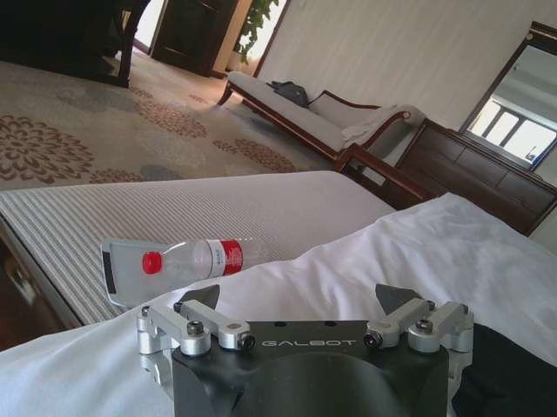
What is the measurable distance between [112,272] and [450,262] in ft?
1.829

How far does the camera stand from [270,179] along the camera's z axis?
1132mm

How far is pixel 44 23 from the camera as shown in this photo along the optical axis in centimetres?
219.8

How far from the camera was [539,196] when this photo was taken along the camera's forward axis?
2.550m

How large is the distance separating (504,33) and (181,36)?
3364 millimetres

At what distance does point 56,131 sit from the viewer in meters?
1.618

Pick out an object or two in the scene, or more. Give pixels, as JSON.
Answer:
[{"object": "clear plastic bottle", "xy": [187, 259]}]

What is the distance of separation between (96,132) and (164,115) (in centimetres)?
78.4

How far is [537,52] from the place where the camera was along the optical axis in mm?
2795

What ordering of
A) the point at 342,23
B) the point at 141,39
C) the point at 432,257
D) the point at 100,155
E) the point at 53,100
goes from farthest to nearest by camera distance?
the point at 141,39, the point at 342,23, the point at 53,100, the point at 100,155, the point at 432,257

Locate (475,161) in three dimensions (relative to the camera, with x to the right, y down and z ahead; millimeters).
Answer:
(1565, -418, 2749)

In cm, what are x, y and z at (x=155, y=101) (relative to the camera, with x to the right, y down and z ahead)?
(-99.4, -88.9, 271.2)

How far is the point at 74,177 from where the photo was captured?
1.384 metres

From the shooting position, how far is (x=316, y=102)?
374.1cm

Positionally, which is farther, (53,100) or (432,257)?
(53,100)

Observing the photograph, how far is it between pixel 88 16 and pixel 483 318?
2912mm

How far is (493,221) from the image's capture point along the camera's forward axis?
1311mm
